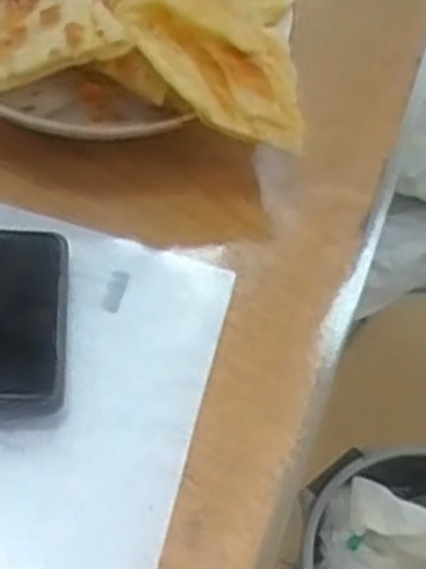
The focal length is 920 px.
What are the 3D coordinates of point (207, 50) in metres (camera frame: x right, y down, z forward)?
(-0.003, -0.094, 0.376)

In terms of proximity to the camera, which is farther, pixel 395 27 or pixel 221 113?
pixel 395 27

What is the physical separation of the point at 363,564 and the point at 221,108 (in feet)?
1.94

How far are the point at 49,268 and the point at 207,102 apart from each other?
9.1 cm

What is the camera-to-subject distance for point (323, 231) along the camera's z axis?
1.304 feet

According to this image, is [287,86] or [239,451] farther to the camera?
[287,86]

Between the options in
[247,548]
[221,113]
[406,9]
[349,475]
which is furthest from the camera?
[349,475]

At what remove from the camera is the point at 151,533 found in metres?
0.31

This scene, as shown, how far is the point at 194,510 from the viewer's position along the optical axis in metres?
0.32

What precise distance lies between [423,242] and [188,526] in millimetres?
468

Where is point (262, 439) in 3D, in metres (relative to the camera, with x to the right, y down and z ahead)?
(0.018, 0.056, 0.333)

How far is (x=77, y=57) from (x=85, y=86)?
2.3 cm

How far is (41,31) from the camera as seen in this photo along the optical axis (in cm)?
36.9

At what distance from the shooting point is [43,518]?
0.997 feet

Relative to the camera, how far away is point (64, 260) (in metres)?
0.34

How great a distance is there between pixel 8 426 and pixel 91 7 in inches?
6.88

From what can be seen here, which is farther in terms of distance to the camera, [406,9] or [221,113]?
[406,9]

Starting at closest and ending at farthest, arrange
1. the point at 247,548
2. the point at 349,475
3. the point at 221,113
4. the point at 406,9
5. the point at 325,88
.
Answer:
the point at 247,548 < the point at 221,113 < the point at 325,88 < the point at 406,9 < the point at 349,475

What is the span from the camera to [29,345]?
0.32 metres

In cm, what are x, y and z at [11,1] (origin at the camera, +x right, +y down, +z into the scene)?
(-8.6, -12.0, 39.1)

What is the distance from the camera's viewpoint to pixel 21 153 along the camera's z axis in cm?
37.1

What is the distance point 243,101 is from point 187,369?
0.11 meters

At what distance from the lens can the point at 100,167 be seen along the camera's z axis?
0.38 meters
